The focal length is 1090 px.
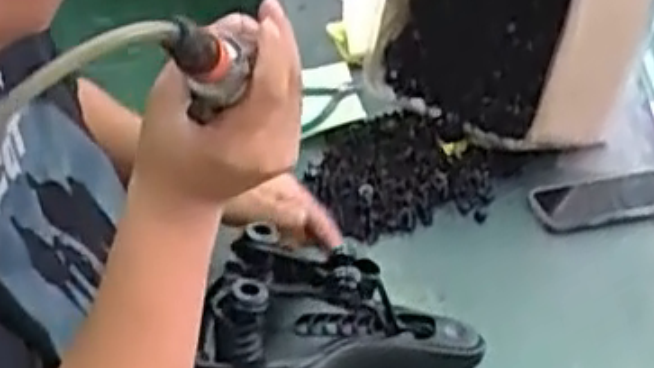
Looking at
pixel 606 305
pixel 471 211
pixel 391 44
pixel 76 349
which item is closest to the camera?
pixel 76 349

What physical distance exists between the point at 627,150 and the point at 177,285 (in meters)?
0.660

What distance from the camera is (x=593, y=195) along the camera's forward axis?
1.192 m

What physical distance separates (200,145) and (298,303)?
0.914ft

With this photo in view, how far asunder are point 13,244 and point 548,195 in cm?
58.4

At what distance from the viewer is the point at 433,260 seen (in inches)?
43.04

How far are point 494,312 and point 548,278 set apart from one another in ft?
0.247

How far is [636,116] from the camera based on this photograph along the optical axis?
1.256 m

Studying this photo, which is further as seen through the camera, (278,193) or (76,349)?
(278,193)

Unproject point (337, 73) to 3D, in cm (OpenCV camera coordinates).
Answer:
(1.4, -14.2, 139.8)

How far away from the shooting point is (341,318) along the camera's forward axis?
93.1 cm

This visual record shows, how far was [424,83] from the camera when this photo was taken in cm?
125.9

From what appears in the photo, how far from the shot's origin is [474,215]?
1146mm

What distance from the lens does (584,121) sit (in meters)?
1.212

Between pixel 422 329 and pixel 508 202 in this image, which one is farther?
pixel 508 202

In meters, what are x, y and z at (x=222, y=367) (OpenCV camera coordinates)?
(-0.084, 0.147, 0.877)

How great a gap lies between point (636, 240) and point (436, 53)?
319 millimetres

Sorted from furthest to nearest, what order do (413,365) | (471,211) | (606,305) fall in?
(471,211), (606,305), (413,365)

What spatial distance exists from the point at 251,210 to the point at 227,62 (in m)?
0.387

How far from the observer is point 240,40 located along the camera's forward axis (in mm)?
670

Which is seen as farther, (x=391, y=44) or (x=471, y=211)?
(x=391, y=44)

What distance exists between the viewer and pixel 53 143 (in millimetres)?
905

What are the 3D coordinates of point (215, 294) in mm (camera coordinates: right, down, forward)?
(-92, 92, 901)
